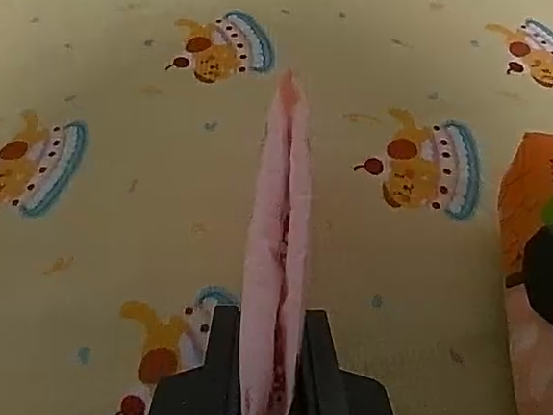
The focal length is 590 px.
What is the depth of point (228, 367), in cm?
9.4
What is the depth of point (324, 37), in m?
0.205
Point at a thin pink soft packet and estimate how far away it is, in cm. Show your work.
Position in the image: (280, 218)
Edges: (245, 270), (305, 274)
Span in pixels = sqrt((305 - 245)**2 + (274 - 270)**2) = 60 px
True span ~ 1.0 cm
Depth = focal length * true span / span in pixels = 590 * 1.0 / 60 = 9.8 cm
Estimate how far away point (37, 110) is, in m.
0.183
